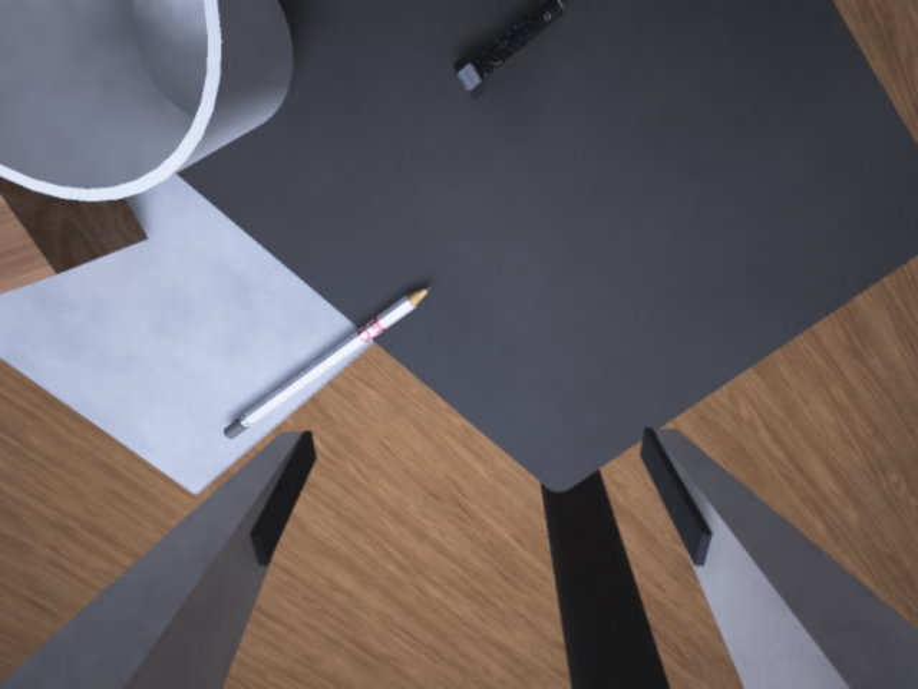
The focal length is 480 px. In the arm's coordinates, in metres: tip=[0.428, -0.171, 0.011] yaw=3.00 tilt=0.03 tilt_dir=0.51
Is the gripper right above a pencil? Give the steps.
Pencil: pixel (326, 362)
Spot straight below the gripper: (479, 301)
Gap right in the picture: about -0.076 m
Gap up in the picture: about -0.029 m
Picture right, in the arm's axes = (cos(yaw), sin(yaw)) = (cos(3.00), sin(3.00)) = (-0.990, 0.141)
Picture up, in the arm's axes = (-sin(yaw), cos(yaw)) = (-0.141, -0.990)
Move = gap right * picture right + gap up * picture up = -0.076 * (-0.990, 0.141) + (-0.029) * (-0.141, -0.990) = (0.079, 0.018) m
Target = tip + move = (0.428, -0.171) + (0.079, 0.018) = (0.507, -0.153) m
Length of the move = sqrt(0.079^2 + 0.018^2) = 0.081 m
Lined up (within 0.02 m)? 0.081 >= 0.02, so no
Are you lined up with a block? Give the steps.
Block: pixel (58, 233)
Spot straight below the gripper: (479, 301)
Gap right in the picture: about -0.156 m
Gap up in the picture: about 0.043 m
Picture right, in the arm's axes = (cos(yaw), sin(yaw)) = (cos(3.00), sin(3.00)) = (-0.990, 0.141)
Picture up, in the arm's axes = (-sin(yaw), cos(yaw)) = (-0.141, -0.990)
Move = gap right * picture right + gap up * picture up = -0.156 * (-0.990, 0.141) + 0.043 * (-0.141, -0.990) = (0.148, -0.065) m
Target = tip + move = (0.428, -0.171) + (0.148, -0.065) = (0.576, -0.236) m
Length of the move = sqrt(0.148^2 + (-0.065)^2) = 0.162 m
Lined up (within 0.02 m)? 0.162 >= 0.02, so no
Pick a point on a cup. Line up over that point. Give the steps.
Cup: pixel (132, 88)
Spot straight below the gripper: (479, 301)
Gap right in the picture: about -0.127 m
Gap up in the picture: about 0.091 m
Picture right, in the arm's axes = (cos(yaw), sin(yaw)) = (cos(3.00), sin(3.00)) = (-0.990, 0.141)
Picture up, in the arm's axes = (-sin(yaw), cos(yaw)) = (-0.141, -0.990)
Move = gap right * picture right + gap up * picture up = -0.127 * (-0.990, 0.141) + 0.091 * (-0.141, -0.990) = (0.113, -0.108) m
Target = tip + move = (0.428, -0.171) + (0.113, -0.108) = (0.541, -0.279) m
Length of the move = sqrt(0.113^2 + (-0.108)^2) = 0.156 m
Lined up to begin with (within 0.02 m)? 0.156 >= 0.02, so no
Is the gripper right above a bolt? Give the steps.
Bolt: pixel (507, 46)
Spot straight below the gripper: (479, 301)
Gap right in the picture: about 0.011 m
Gap up in the picture: about 0.101 m
Picture right, in the arm's axes = (cos(yaw), sin(yaw)) = (cos(3.00), sin(3.00)) = (-0.990, 0.141)
Picture up, in the arm's axes = (-sin(yaw), cos(yaw)) = (-0.141, -0.990)
Move = gap right * picture right + gap up * picture up = 0.011 * (-0.990, 0.141) + 0.101 * (-0.141, -0.990) = (-0.025, -0.098) m
Target = tip + move = (0.428, -0.171) + (-0.025, -0.098) = (0.403, -0.269) m
Length of the move = sqrt((-0.025)^2 + (-0.098)^2) = 0.101 m
Lined up (within 0.02 m)? 0.101 >= 0.02, so no
